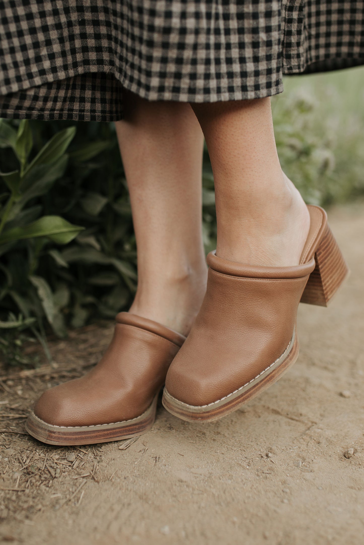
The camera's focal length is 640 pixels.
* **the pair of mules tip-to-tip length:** 12 inches
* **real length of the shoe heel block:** 3 inches
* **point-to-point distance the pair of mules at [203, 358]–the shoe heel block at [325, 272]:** 7 inches
